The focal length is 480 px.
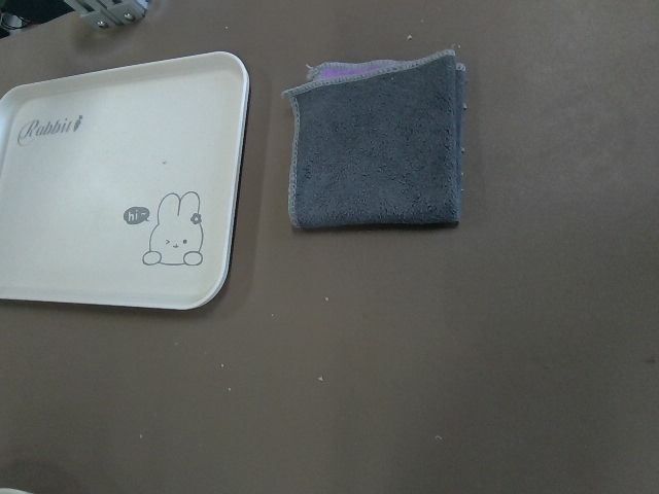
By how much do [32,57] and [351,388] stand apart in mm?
490

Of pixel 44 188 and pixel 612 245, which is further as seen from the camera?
pixel 44 188

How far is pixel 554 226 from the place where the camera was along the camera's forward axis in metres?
0.30

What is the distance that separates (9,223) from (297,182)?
31.5 centimetres

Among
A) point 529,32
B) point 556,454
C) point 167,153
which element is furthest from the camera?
point 167,153

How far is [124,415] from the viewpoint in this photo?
37.9 cm

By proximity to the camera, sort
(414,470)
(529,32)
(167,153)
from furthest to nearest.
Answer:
1. (167,153)
2. (529,32)
3. (414,470)

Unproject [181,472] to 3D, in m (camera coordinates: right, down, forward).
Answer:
(-0.110, 0.169, 0.352)

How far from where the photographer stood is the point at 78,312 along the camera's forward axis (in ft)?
1.37

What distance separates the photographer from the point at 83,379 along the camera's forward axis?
40.0cm

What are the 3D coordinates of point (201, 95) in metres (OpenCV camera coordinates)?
(-0.113, -0.132, 0.417)

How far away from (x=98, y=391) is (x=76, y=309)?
76 millimetres

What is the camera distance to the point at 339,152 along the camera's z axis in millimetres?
350

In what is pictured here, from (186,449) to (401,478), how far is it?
0.529ft

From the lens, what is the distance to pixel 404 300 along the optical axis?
32.1cm

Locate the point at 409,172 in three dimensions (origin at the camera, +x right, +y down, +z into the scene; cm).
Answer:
(5.5, -5.0, 32.8)

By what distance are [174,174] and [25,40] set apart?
11.19 inches

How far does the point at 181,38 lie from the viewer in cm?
44.1

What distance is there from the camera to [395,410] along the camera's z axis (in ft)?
1.01

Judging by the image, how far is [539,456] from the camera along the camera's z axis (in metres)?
0.28

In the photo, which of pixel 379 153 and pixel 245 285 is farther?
pixel 245 285

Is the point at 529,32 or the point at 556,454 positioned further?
the point at 529,32

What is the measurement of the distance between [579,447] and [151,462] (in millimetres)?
297
